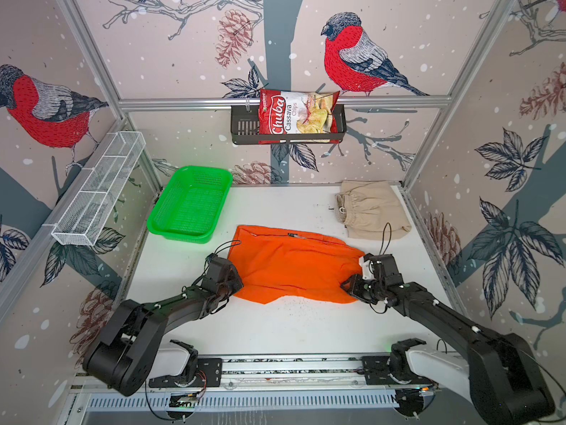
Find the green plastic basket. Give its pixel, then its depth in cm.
(190, 208), 115.0 cm
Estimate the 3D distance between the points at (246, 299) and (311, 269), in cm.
25.1
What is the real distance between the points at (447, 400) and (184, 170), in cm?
120.9
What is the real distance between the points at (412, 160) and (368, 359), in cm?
84.7
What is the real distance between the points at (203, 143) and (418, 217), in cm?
100.2
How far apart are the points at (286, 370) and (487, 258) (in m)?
0.71
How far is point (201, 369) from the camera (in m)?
0.75
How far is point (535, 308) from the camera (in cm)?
67.1
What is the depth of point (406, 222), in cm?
105.4
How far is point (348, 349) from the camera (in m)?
0.81
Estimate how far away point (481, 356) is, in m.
0.42
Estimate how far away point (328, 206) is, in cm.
115.5
